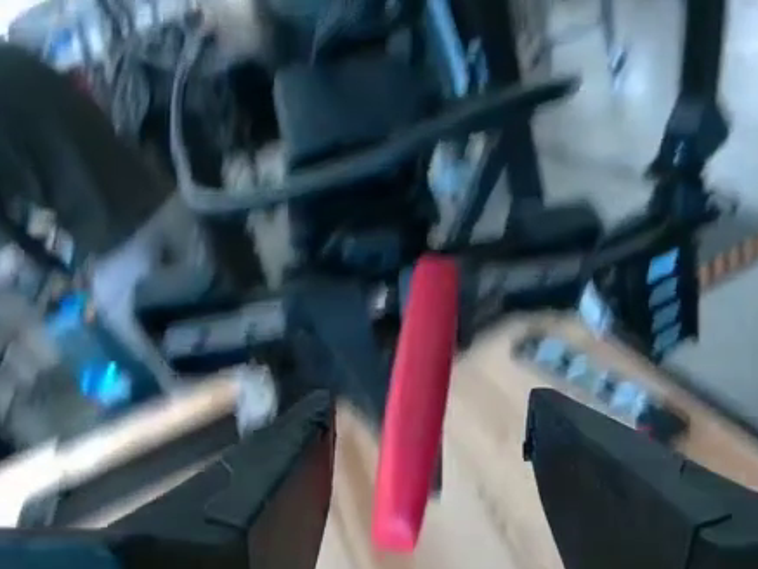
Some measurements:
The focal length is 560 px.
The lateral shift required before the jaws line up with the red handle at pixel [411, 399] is 5 mm to the left.
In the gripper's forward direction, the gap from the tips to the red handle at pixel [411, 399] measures 23 mm.
